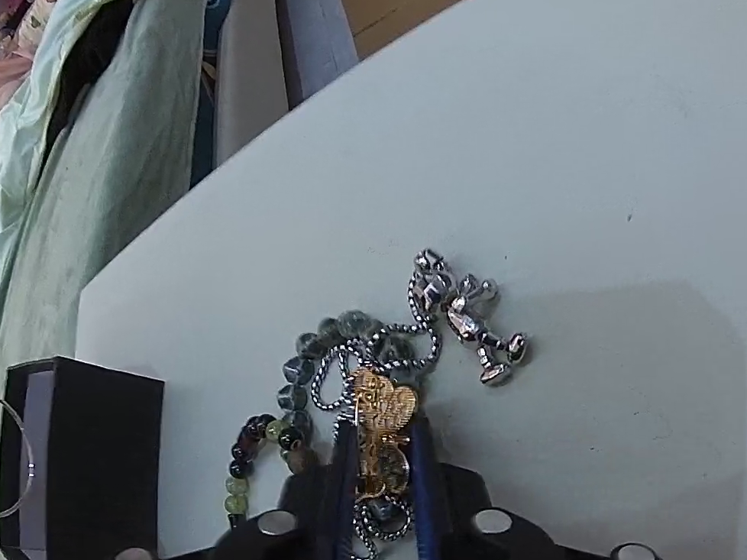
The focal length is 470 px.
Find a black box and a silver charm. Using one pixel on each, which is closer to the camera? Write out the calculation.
Black box: pixel (92, 419), depth ≈ 18.1 cm
Silver charm: pixel (464, 302), depth ≈ 13.4 cm
Comparison: 13.4 < 18.1
Closer: silver charm
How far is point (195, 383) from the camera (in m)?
0.206
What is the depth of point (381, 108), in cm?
18.2
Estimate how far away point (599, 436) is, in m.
0.108
